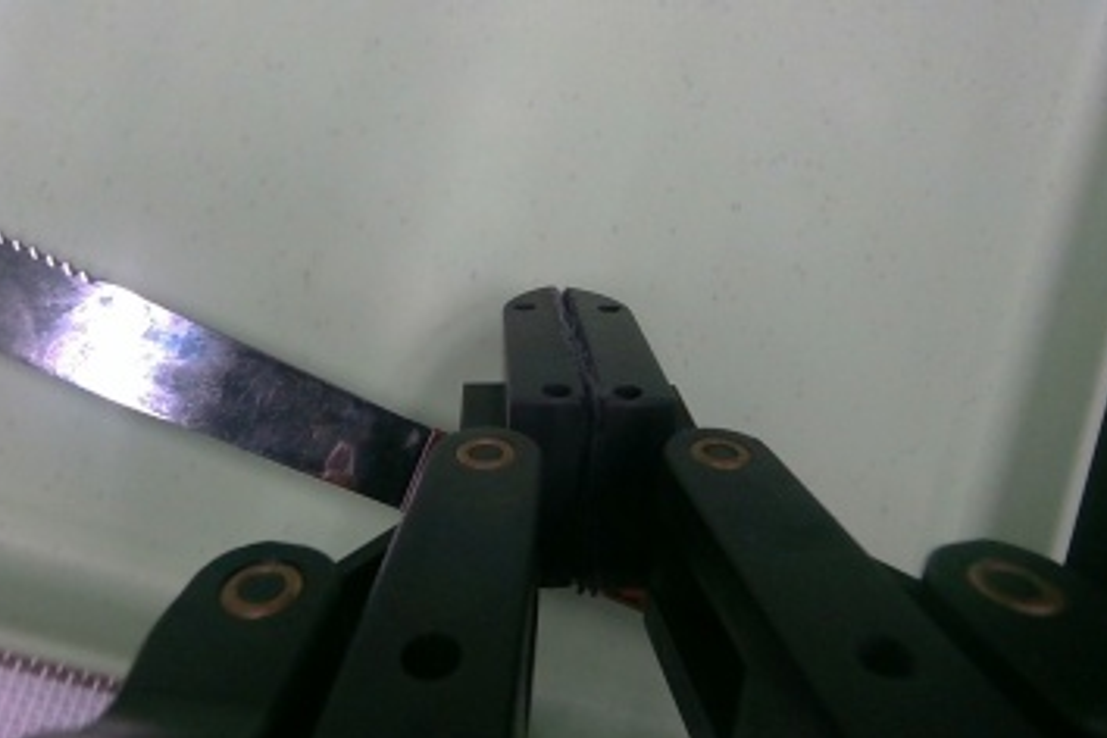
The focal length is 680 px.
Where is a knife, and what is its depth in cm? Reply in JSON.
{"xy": [136, 351], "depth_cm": 10.2}
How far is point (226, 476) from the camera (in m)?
0.104
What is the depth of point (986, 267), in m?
0.127
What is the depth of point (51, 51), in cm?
10.2
